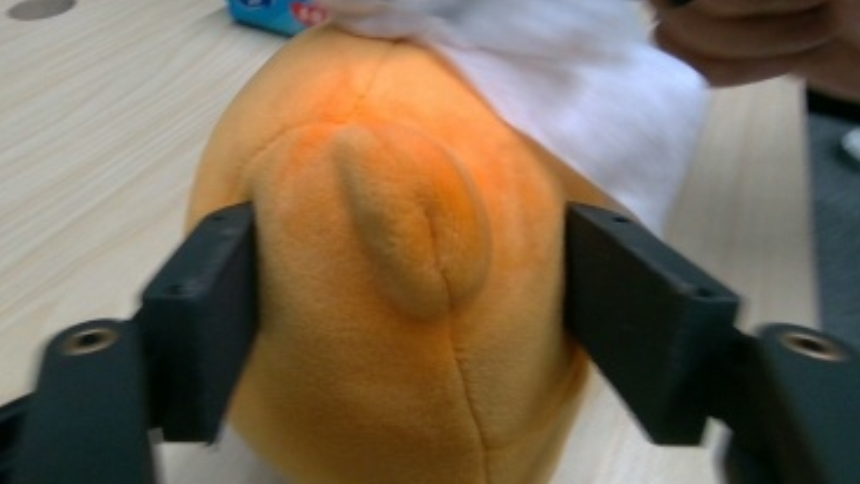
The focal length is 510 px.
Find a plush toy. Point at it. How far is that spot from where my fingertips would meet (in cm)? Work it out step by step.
Where the fingertips would meet: pixel (410, 237), depth ≈ 11.4 cm
Plush toy: pixel (482, 104), depth ≈ 10.7 cm
Ahead = object depth − fingertip depth = 10.7 − 11.4 = -0.7 cm
Right of the fingertips ≈ 1.5 cm
Down from the fingertips ≈ -2.9 cm
Distance = √(ahead² + right² + down²) = √((-0.7)² + 1.5² + (-2.9)²) = 3.3 cm
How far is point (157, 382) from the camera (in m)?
0.067
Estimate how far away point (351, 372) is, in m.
0.081
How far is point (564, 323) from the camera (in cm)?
9.2
